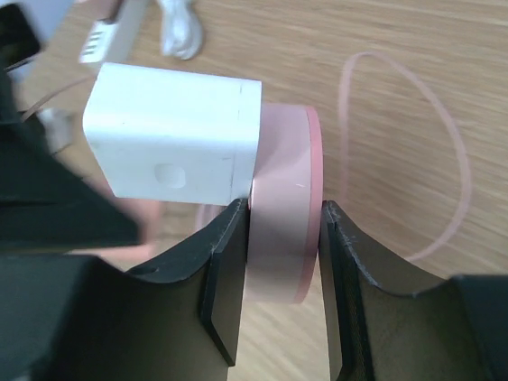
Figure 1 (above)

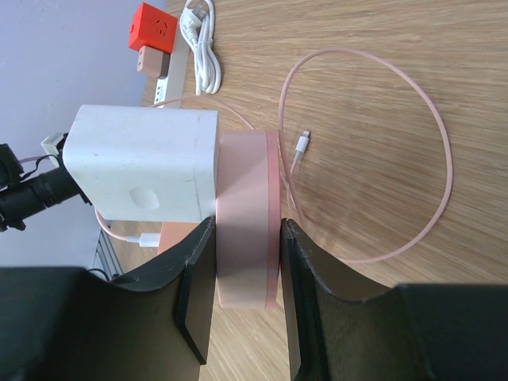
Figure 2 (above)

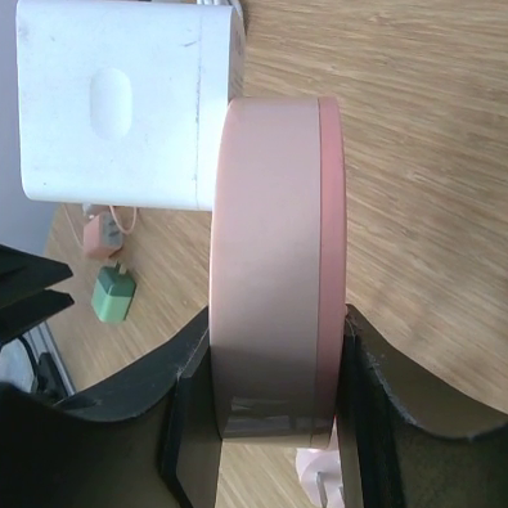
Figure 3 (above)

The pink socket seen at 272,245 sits 4.1 inches from the camera.
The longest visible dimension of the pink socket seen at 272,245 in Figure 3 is 3.3 inches.
